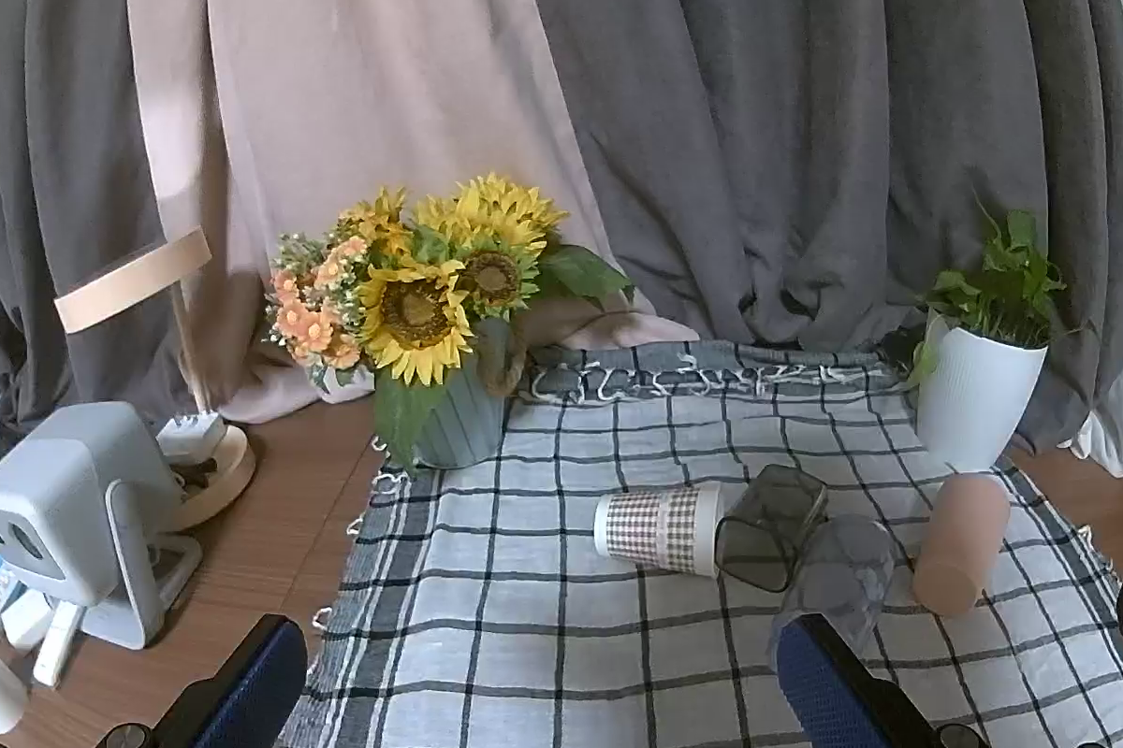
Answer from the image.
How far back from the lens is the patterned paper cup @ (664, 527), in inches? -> 16
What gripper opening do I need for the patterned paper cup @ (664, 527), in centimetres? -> 6
